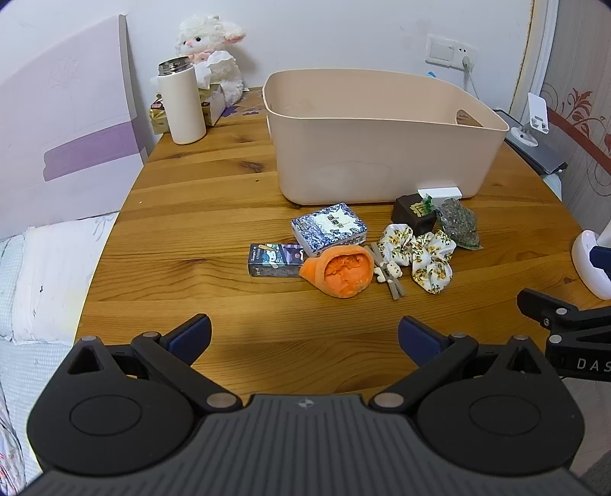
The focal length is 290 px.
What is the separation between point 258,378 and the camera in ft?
0.652

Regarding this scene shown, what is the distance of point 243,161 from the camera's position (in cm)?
39.3

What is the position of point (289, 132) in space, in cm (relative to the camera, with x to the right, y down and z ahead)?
(-1.6, -10.5, 24.4)

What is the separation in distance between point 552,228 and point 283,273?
398 millimetres

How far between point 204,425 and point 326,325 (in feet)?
0.612

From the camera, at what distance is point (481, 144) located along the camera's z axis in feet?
0.846

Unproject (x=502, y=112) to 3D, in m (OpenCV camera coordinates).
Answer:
(0.645, -0.447, 0.696)

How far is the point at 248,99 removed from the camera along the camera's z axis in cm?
57.6

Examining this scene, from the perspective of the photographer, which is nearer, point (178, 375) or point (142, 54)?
point (178, 375)

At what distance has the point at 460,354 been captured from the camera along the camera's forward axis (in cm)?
7.8

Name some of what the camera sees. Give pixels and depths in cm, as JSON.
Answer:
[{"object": "beige bin", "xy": [382, 145], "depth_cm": 25.4}, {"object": "dark cube box", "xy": [414, 214], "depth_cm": 27.4}, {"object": "wooden table", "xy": [199, 229], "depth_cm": 30.4}, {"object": "blue-patterned packet", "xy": [329, 227], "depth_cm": 27.4}, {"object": "orange squishy toy", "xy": [340, 273], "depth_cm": 24.8}, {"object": "small dark card box", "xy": [274, 260], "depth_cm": 24.7}]

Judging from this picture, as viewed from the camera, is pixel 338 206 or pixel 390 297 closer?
pixel 390 297

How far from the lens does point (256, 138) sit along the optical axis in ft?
1.451

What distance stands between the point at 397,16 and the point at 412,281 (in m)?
0.685

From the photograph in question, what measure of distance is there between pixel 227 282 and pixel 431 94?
0.419 m

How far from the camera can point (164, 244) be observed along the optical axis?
0.290m

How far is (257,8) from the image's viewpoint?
0.478 metres
